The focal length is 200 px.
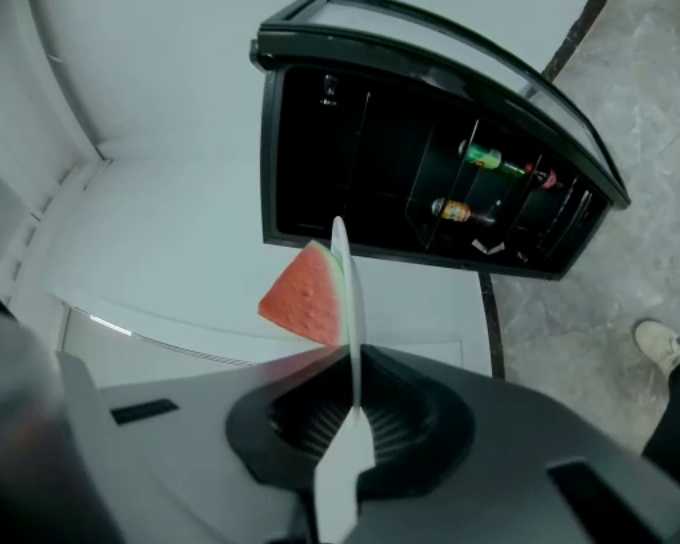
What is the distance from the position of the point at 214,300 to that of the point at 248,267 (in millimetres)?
192

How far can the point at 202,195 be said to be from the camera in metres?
0.890

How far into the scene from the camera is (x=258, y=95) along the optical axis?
756 millimetres

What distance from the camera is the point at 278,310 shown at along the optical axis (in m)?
0.141

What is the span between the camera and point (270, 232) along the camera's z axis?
0.426 m

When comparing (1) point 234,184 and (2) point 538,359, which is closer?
(2) point 538,359

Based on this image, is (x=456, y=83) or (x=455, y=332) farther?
(x=455, y=332)

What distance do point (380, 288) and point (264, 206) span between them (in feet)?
2.032

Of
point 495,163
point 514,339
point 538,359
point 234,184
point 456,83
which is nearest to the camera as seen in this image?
point 456,83

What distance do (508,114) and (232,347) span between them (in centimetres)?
99.5

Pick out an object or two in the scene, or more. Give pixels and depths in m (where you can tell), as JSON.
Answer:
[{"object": "plate", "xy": [355, 310]}, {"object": "wedge", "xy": [304, 298], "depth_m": 0.138}]

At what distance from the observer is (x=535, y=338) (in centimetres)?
62.8

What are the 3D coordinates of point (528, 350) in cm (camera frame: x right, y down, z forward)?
(81.9, 37.4, 65.3)

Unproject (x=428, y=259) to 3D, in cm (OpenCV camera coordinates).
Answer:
(21.6, -2.9, 46.1)

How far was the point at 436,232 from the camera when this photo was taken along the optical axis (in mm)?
525

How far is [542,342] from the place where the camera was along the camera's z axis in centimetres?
59.2

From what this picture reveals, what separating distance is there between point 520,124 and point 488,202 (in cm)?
42.2

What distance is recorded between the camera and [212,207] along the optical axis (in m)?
0.877
